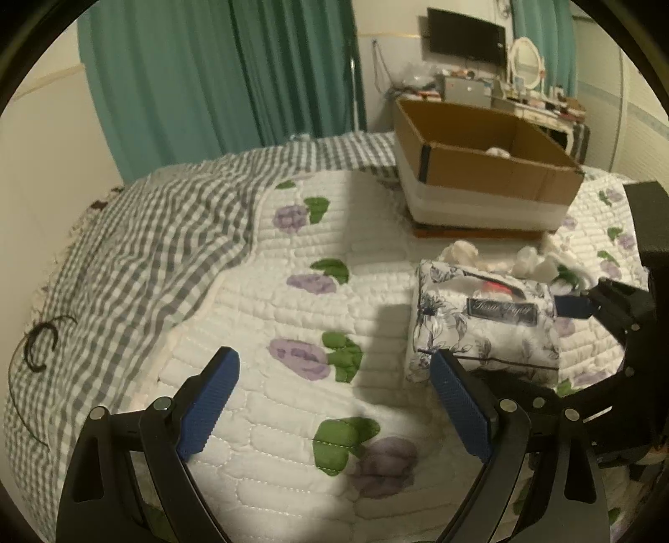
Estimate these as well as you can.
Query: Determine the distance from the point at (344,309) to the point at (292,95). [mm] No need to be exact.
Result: 2149 mm
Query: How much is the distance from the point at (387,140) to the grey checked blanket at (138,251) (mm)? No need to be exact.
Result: 463 mm
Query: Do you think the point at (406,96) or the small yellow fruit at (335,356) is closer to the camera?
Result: I don't see the small yellow fruit anywhere in the frame.
